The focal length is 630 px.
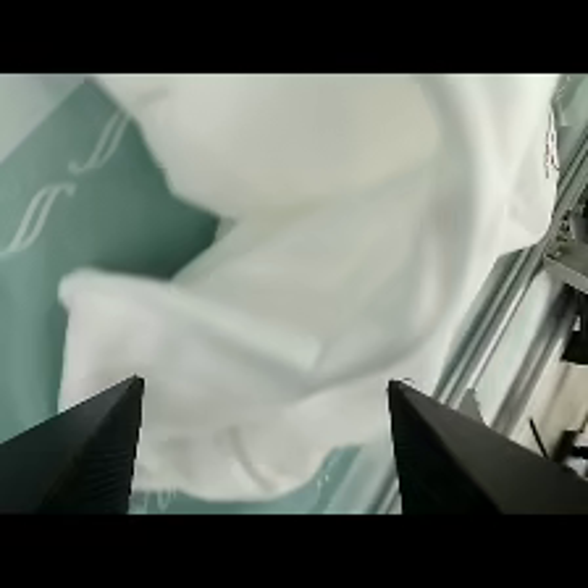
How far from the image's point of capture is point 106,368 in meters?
0.220

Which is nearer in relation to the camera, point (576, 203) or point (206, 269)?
point (206, 269)

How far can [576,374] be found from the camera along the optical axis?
0.688m

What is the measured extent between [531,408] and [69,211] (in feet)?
1.585

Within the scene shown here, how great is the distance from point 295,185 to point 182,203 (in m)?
0.057

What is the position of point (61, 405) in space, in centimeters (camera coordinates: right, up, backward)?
(-7.3, -3.5, -21.6)

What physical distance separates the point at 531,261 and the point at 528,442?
7.96 inches

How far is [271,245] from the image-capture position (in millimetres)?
265

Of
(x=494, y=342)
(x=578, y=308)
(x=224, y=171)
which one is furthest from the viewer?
(x=578, y=308)

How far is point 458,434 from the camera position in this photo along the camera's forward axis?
94 mm

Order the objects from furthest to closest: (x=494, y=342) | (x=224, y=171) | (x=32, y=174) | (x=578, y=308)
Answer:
(x=578, y=308)
(x=494, y=342)
(x=224, y=171)
(x=32, y=174)

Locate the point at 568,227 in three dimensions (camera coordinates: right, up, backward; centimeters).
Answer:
(23.6, 6.2, -50.4)

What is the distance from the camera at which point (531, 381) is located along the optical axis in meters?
0.568

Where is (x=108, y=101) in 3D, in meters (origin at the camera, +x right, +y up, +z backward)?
(-0.053, 0.066, -0.203)

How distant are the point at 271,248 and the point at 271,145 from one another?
42mm

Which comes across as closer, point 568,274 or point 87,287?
point 87,287

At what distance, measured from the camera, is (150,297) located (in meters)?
0.222

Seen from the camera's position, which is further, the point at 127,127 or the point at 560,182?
the point at 560,182

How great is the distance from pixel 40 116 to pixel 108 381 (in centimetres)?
9.0

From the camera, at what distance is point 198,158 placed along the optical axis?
23.2cm

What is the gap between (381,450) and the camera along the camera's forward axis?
39.8 cm

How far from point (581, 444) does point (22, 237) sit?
0.719 metres

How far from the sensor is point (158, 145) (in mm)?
220
